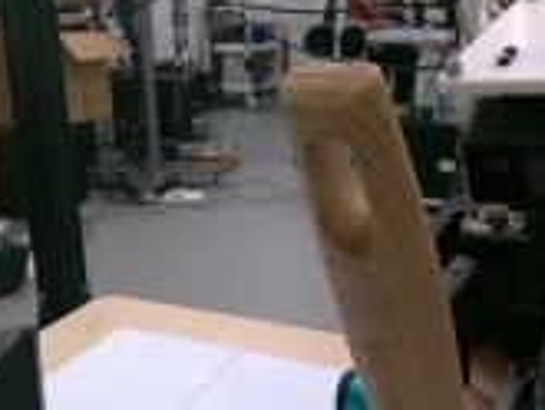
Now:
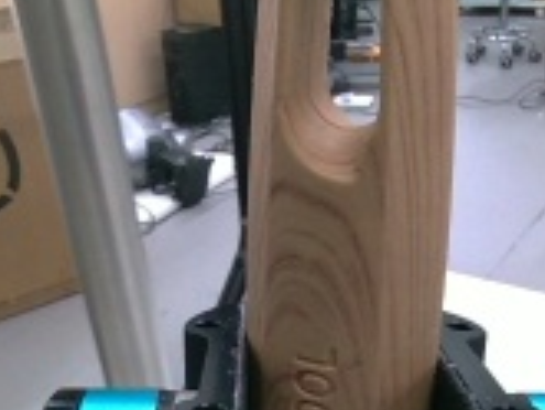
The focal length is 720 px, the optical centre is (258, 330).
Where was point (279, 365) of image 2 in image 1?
moved
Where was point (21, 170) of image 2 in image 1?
out of view
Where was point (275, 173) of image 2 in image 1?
moved
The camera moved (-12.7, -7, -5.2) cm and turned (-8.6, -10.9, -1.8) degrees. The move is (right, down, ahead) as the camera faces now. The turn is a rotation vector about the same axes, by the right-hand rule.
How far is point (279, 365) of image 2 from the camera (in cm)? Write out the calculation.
Same point in image 1: it moved, so can't triangulate
Depth ≈ 9.3 cm
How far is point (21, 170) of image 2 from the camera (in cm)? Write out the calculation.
Same point in image 1: out of view, so can't triangulate
Depth ≈ 182.9 cm
